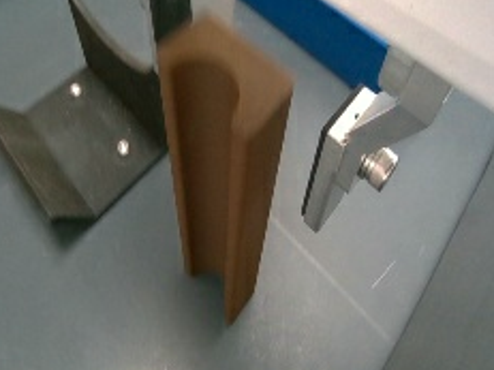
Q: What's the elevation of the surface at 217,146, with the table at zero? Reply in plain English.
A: Its height is 11.2 cm.
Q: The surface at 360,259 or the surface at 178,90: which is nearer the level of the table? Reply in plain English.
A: The surface at 360,259 is lower.
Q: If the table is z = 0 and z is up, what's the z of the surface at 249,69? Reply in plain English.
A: Its height is 15.0 cm.
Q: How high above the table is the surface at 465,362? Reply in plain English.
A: Its height is 3.8 cm.
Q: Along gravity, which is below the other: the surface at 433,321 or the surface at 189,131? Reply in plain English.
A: The surface at 433,321 is lower.
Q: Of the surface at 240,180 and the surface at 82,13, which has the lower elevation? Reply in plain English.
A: The surface at 82,13 is lower.
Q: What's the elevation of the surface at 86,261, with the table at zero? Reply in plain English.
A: It's 0.0 cm up.
